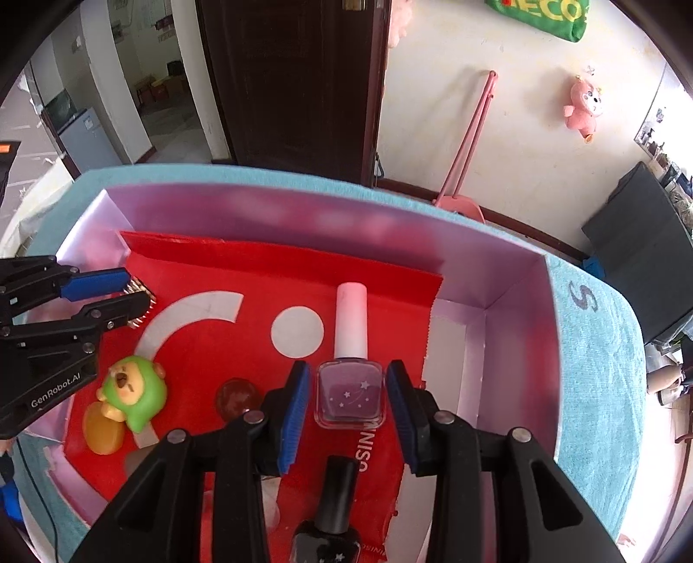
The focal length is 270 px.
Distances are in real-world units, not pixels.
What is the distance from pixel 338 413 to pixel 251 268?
4.13 inches

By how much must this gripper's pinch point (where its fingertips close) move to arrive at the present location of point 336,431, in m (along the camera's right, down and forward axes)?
(-0.007, 0.034, 0.001)

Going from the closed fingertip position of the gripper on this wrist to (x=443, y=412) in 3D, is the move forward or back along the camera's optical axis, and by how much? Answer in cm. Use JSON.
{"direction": "back", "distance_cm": 5.4}

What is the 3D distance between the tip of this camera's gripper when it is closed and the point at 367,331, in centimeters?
2.5

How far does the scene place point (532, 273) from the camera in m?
0.111

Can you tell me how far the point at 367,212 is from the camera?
119 millimetres

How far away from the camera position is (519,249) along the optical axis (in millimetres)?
108

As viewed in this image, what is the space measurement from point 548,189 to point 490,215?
0.335 m

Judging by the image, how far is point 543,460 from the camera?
0.047m

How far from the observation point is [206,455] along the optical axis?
0.191 feet

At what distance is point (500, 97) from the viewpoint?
617 millimetres

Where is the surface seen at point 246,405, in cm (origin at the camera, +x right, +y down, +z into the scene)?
(-5.0, 5.1, 11.7)

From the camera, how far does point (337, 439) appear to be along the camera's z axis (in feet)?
0.420

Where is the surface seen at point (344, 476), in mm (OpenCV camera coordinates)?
(-1, 82, 105)

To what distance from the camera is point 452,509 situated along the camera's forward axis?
4.0cm

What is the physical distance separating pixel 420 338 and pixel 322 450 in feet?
0.277

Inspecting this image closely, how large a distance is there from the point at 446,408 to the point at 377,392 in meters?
0.050

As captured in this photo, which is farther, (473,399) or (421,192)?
(421,192)

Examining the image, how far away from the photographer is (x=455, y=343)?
0.155 meters

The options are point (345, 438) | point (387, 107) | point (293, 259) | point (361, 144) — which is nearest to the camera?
point (345, 438)

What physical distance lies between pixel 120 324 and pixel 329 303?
13.8 cm

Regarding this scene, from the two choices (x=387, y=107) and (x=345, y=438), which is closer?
(x=345, y=438)

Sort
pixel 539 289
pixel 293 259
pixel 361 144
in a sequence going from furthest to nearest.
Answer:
pixel 361 144
pixel 293 259
pixel 539 289

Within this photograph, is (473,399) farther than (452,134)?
No

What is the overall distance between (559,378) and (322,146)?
0.964 m

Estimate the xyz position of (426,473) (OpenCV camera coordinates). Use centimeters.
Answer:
(2.2, 4.9, 6.1)

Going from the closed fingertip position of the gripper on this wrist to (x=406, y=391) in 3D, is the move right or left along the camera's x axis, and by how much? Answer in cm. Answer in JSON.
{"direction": "right", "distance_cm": 2.0}
